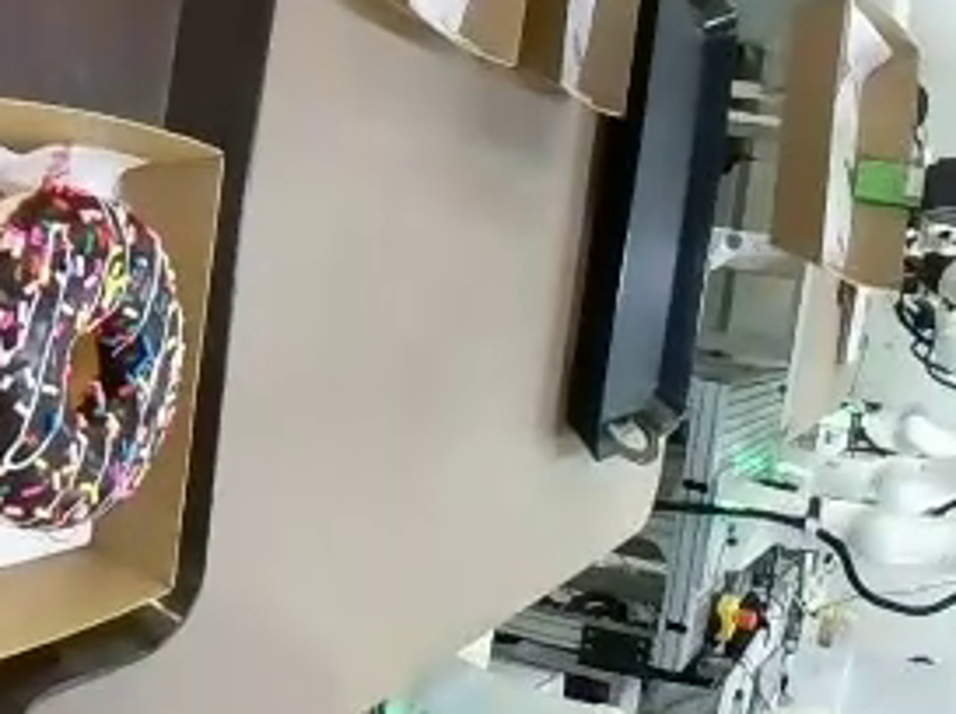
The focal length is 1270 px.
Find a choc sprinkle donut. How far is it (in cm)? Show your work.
Location: (54, 267)
Opposite edges: (10, 520), (91, 197)
Size in pixels = sqrt((91 - 10)^2 + (520 - 197)^2) = 333 px
True size ≈ 8.8 cm
Depth = focal length * true size / size in pixels = 1270 * 8.8 / 333 = 33.6 cm
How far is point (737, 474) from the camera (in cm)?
272.5
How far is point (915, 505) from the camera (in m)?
2.93
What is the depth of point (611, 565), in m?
2.77
